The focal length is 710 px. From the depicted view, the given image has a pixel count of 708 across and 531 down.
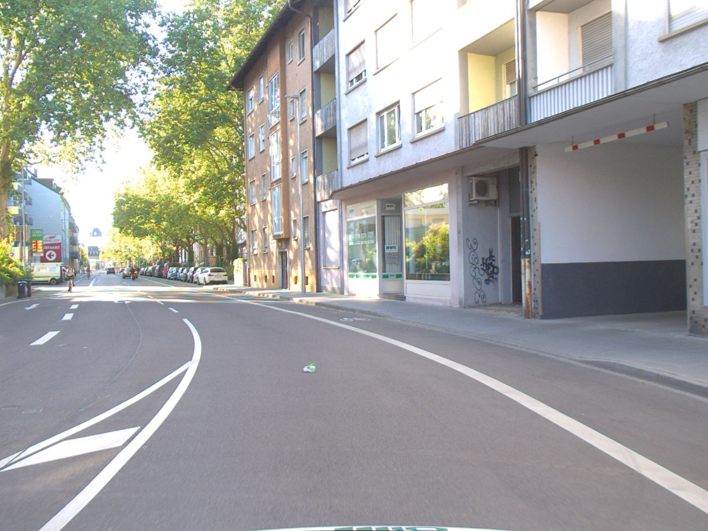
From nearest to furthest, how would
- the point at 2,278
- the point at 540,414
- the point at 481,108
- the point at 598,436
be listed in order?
the point at 598,436 < the point at 540,414 < the point at 481,108 < the point at 2,278

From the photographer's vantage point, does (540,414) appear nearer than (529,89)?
Yes

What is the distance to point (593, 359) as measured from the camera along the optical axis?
10.5 metres

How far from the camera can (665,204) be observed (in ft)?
57.1

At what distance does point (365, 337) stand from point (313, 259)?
19.8 meters

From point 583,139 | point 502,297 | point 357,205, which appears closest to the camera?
point 583,139

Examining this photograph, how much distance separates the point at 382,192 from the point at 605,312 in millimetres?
10688

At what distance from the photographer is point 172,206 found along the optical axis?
7442 centimetres

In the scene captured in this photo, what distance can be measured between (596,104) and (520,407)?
718 cm

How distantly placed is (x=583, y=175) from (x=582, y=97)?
94.8 inches

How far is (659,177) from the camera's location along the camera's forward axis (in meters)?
17.4

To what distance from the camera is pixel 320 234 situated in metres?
32.2

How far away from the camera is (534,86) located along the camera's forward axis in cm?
1645

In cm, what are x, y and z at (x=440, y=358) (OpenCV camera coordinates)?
(128, 132, 1060)

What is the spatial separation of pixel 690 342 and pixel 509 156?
25.2 ft

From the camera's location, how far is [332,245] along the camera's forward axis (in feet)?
101

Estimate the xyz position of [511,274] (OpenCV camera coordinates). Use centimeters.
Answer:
(439, 24, 1989)

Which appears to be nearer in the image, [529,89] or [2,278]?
[529,89]

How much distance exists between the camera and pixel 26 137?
43.6 m

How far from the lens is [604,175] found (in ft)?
55.1

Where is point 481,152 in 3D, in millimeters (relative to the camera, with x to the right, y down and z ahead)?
(3196, -2703, 17893)

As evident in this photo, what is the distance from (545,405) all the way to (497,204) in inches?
513

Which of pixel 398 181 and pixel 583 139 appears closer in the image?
pixel 583 139
